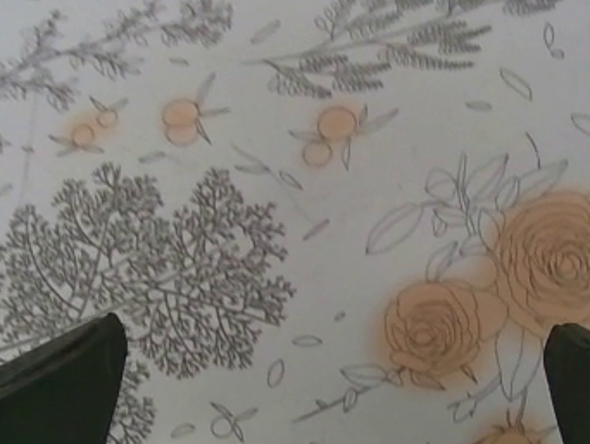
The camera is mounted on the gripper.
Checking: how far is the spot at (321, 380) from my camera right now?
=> ~18.2 centimeters
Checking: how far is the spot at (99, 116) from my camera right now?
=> ~21.1 centimeters
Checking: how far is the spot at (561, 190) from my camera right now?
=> ~19.1 centimeters
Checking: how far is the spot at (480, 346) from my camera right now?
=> ~18.1 centimeters
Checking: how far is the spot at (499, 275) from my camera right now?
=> ~18.6 centimeters
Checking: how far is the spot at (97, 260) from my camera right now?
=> ~19.8 centimeters
